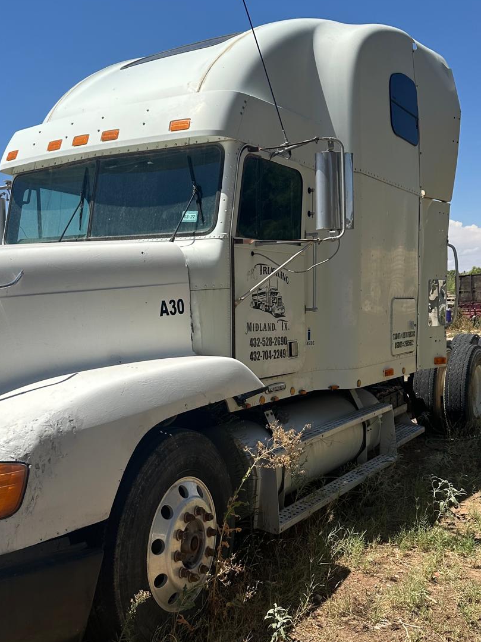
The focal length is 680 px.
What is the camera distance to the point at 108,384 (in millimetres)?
3024

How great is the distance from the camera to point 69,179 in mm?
4760

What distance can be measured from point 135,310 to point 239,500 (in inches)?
51.0

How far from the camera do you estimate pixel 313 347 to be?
5.24 m

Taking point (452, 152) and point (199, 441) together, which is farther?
point (452, 152)

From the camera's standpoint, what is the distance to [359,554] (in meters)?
4.49

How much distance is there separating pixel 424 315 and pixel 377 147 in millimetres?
2034

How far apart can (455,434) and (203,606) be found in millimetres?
5197

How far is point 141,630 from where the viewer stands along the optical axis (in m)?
3.12

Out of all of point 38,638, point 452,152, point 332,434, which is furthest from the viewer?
point 452,152

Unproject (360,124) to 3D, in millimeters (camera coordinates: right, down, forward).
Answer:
(944, -1536, 5385)

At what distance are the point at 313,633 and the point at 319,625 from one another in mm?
91

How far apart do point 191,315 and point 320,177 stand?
1126 mm

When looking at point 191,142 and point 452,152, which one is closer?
point 191,142

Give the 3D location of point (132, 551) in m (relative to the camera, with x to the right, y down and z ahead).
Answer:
(-0.49, 1.05, 3.05)

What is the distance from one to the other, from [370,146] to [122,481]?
3.60m

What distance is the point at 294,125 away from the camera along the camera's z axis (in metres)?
4.97

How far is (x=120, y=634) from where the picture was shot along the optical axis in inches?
120

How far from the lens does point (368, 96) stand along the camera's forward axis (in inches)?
216

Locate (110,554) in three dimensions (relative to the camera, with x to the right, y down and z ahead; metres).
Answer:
(-0.58, 1.04, 2.99)

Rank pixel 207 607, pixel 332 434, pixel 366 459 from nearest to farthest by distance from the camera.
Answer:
pixel 207 607 < pixel 332 434 < pixel 366 459

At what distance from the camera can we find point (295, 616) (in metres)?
3.69

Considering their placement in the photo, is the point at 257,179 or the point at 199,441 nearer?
the point at 199,441
